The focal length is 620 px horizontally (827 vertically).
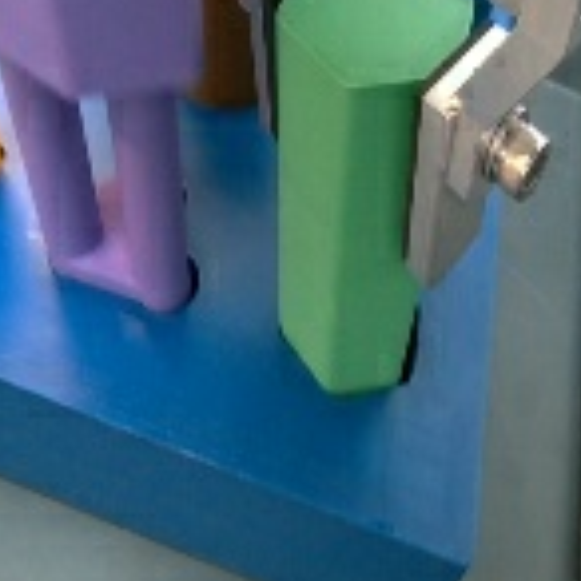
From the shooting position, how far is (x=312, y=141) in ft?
0.43

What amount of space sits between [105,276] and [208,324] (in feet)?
0.10

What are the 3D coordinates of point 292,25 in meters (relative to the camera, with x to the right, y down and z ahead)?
(0.001, -0.040, 0.125)

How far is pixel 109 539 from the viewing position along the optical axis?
19.6 centimetres

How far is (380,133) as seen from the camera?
123 mm

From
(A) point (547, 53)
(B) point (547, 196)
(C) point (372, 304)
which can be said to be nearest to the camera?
(A) point (547, 53)

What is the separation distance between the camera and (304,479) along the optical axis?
157mm

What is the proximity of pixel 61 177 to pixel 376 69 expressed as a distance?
0.282 ft

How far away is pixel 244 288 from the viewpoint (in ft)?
0.61

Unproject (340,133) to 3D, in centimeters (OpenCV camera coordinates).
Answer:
(1.0, -2.3, 12.2)

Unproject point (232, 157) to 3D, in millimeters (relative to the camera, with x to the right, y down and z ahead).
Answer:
(-19, -34, 212)

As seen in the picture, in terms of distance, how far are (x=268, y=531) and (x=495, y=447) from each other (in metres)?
0.10

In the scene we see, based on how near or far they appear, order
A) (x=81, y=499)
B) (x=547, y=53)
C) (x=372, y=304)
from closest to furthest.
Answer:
1. (x=547, y=53)
2. (x=372, y=304)
3. (x=81, y=499)

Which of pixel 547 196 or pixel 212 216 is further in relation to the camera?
pixel 547 196

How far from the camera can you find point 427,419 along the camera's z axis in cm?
16.9

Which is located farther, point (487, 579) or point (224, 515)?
point (487, 579)

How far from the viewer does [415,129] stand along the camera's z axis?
0.12 m

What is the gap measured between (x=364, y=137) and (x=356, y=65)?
10 mm

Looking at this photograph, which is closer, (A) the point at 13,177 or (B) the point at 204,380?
(B) the point at 204,380

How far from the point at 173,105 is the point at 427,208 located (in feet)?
0.20

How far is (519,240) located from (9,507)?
21.8cm

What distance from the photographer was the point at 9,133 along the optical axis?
0.21m

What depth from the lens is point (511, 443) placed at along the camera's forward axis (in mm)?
226
